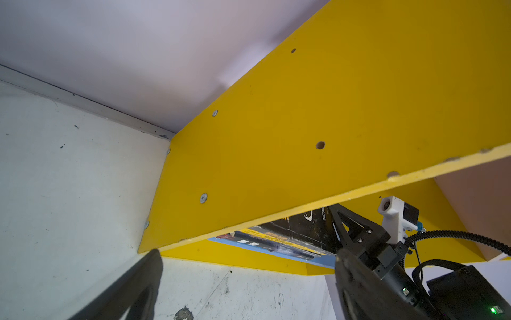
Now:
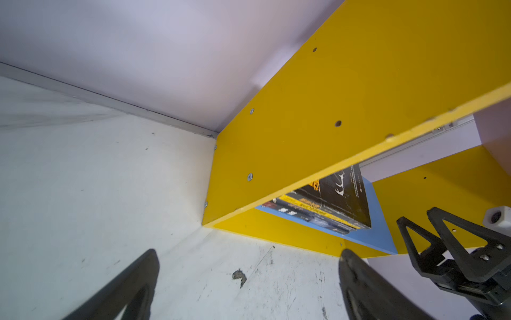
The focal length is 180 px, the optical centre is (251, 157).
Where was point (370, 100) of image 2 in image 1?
[364, 121]
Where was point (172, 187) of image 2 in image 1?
[97, 202]
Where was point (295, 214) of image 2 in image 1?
[257, 244]
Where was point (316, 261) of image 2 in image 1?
[275, 282]
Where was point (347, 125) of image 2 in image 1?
[334, 149]
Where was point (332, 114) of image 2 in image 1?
[315, 134]
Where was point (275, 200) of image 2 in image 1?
[233, 233]
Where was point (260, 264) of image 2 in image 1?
[212, 295]
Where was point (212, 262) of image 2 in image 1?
hidden
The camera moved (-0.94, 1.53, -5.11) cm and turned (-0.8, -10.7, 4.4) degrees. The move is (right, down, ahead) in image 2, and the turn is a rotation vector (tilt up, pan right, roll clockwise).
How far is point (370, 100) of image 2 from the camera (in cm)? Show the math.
Match in image 1: (364, 121)
Lens distortion: small
Without the rotation = (364, 121) rotated by (0.8, 10.7, -4.4) degrees = (414, 101)
Disparity in x = 414 - 370 = 44 px
Pixels from centre = 414 - 251 = 163 px
Depth = (focal length * move right - pixels from centre * move ahead) / disparity = (180 * (-0.94) - 163 * (-5.11)) / 44 = (-169.2 - (-832.93)) / 44 = 663.73 / 44 = 15.1 cm
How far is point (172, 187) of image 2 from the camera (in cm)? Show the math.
Match in image 1: (97, 202)
Lens distortion: small
Without the rotation = (97, 202) rotated by (0.8, 10.7, -4.4) degrees = (151, 203)
Disparity in x = 151 - 172 = -21 px
Pixels from centre = 151 - 251 = -100 px
Depth = (focal length * move right - pixels from centre * move ahead) / disparity = (180 * (-0.94) - (-100) * (-5.11)) / (-21) = (-169.2 - 511) / (-21) = -680.2 / (-21) = 32.4 cm
